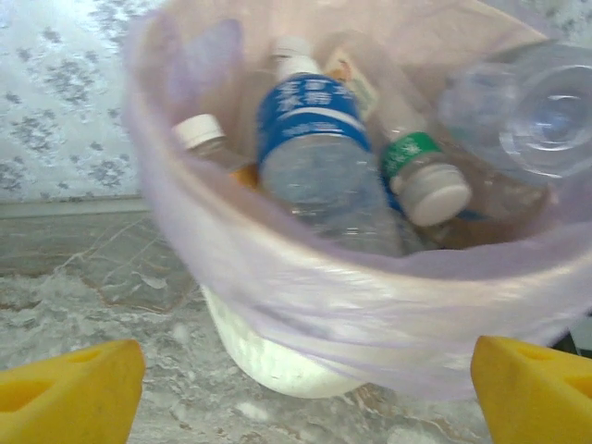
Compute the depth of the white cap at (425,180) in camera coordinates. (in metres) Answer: It's roughly 0.217 m from the lens.
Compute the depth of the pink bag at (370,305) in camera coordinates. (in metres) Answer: It's roughly 0.128 m from the lens.
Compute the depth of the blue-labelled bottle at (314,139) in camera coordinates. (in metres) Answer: It's roughly 0.178 m from the lens.
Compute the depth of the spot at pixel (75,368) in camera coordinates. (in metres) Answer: It's roughly 0.073 m from the lens.
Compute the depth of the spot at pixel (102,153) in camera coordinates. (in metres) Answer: It's roughly 0.430 m from the lens.
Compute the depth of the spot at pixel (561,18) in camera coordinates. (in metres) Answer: It's roughly 0.389 m from the lens.
